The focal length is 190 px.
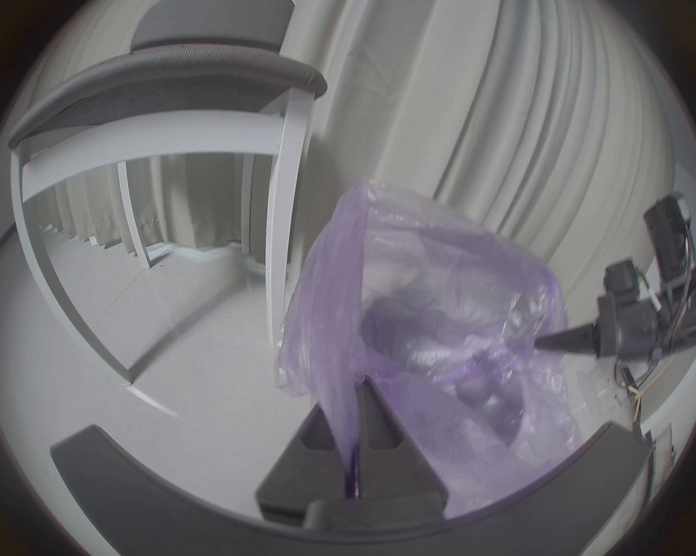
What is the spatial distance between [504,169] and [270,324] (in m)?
0.565

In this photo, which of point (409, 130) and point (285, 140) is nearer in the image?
point (285, 140)

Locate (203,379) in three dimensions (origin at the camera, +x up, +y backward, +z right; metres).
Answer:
(-0.195, -0.276, -0.276)

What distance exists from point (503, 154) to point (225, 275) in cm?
74.1

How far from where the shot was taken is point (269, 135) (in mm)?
147

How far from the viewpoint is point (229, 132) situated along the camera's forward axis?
129 mm

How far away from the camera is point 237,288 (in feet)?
1.469

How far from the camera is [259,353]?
340 mm

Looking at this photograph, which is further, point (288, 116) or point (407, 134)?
point (407, 134)

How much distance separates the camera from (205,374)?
0.933ft

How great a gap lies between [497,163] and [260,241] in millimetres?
610

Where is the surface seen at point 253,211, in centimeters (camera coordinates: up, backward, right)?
(18.1, -45.6, -25.3)

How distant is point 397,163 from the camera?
333 millimetres

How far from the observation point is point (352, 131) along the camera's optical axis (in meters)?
0.304

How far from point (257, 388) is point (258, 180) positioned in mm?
462

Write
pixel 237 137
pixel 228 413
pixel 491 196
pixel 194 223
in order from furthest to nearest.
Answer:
pixel 194 223, pixel 491 196, pixel 228 413, pixel 237 137

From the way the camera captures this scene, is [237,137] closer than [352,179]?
Yes

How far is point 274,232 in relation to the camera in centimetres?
21.2

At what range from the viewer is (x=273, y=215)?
20.0cm

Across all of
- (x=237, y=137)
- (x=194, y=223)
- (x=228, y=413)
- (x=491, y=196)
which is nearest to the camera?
(x=237, y=137)

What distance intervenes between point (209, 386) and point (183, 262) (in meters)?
0.393

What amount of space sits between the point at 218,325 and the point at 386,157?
51.6cm

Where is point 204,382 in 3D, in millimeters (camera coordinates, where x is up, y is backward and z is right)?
(-199, -272, -273)
